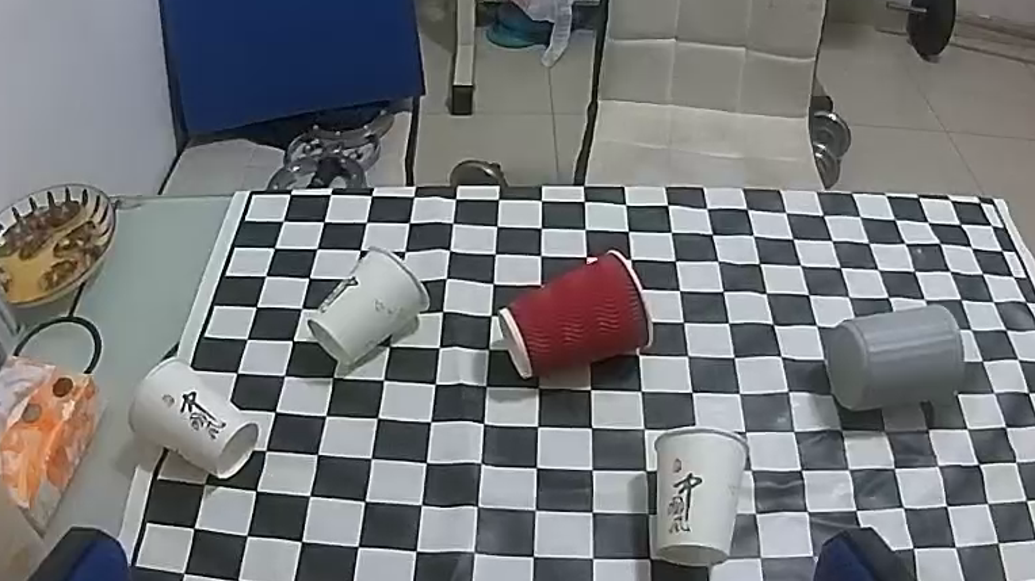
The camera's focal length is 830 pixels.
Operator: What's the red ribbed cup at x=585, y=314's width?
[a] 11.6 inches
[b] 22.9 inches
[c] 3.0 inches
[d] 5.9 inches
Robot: [c]
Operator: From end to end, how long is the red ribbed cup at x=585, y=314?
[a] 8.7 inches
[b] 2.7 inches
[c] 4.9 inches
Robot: [c]
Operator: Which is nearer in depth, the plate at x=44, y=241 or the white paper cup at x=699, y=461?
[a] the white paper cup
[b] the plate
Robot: [a]
